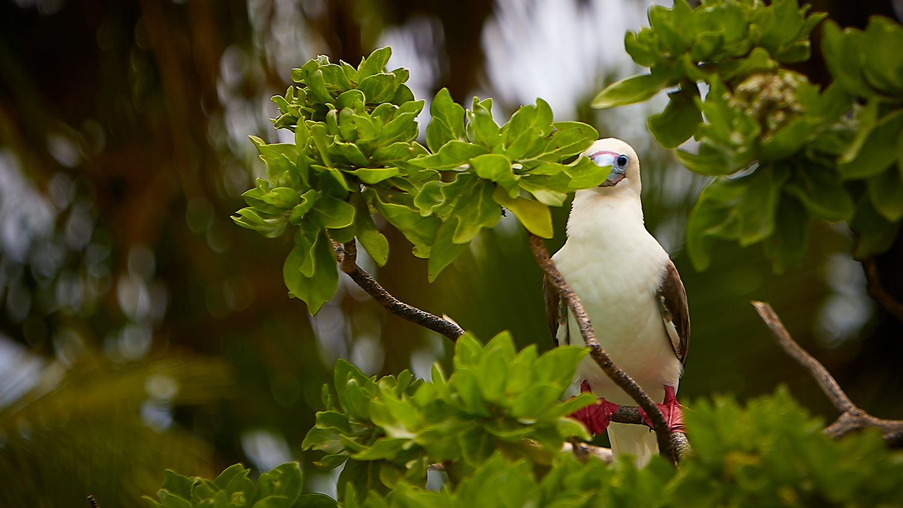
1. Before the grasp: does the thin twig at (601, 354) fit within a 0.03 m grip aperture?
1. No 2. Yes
2.
